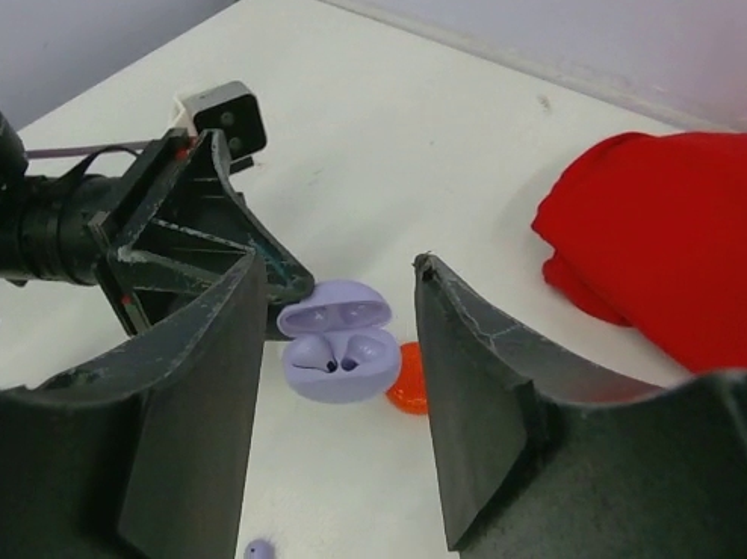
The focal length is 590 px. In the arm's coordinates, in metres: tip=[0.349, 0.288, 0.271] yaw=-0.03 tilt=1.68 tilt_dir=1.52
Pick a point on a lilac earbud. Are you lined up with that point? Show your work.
Lilac earbud: at (312, 351)
Where the gripper would land if lowered straight down: (390, 554)
Offset right in the picture ≈ -0.021 m
Offset up in the picture ≈ 0.032 m
Picture right, in the arm's axes = (cos(yaw), sin(yaw)) = (cos(-0.03), sin(-0.03)) = (1.000, -0.030)
Picture up, in the arm's axes = (-sin(yaw), cos(yaw)) = (0.030, 1.000)
Move = offset right × picture right + offset up × picture up = -0.021 × (1.000, -0.030) + 0.032 × (0.030, 1.000) = (-0.020, 0.033) m
New position = tip + move = (0.349, 0.288) + (-0.020, 0.033) = (0.329, 0.321) m
Length of the move = √((-0.020)² + 0.033²) = 0.039 m
Lined up (within 0.02 m)? 0.039 ≥ 0.02, so no
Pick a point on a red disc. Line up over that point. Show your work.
Red disc: at (406, 393)
Where the gripper would land if lowered straight down: (390, 554)
Offset right in the picture ≈ 0.016 m
Offset up in the picture ≈ 0.087 m
Picture right, in the arm's axes = (cos(yaw), sin(yaw)) = (cos(-0.03), sin(-0.03)) = (1.000, -0.030)
Picture up, in the arm's axes = (-sin(yaw), cos(yaw)) = (0.030, 1.000)
Move = offset right × picture right + offset up × picture up = 0.016 × (1.000, -0.030) + 0.087 × (0.030, 1.000) = (0.019, 0.087) m
New position = tip + move = (0.349, 0.288) + (0.019, 0.087) = (0.368, 0.375) m
Length of the move = √(0.019² + 0.087²) = 0.089 m
Already lined up (within 0.02 m)? 0.089 ≥ 0.02, so no
